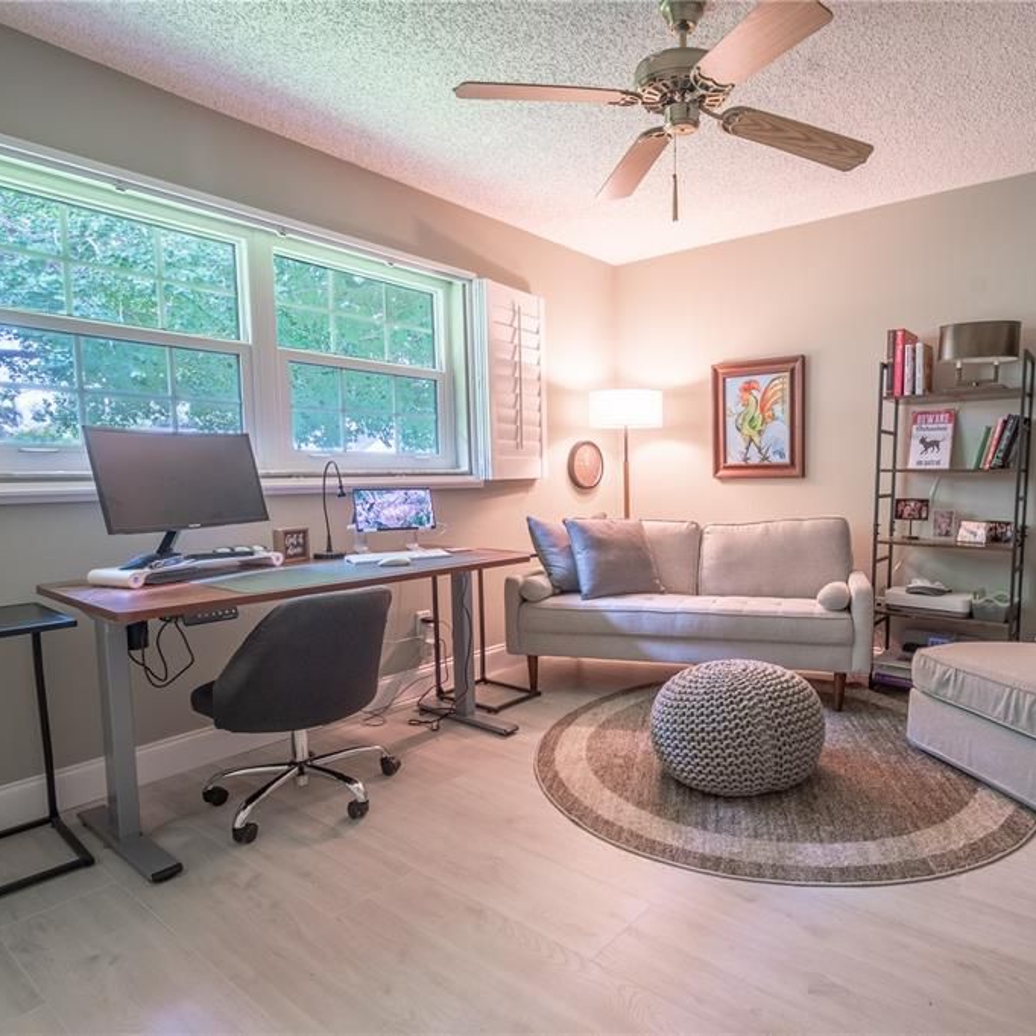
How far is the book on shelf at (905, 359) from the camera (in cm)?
333.6
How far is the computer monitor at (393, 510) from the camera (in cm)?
300.6
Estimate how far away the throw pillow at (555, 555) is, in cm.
349.2
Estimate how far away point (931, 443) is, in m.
3.449
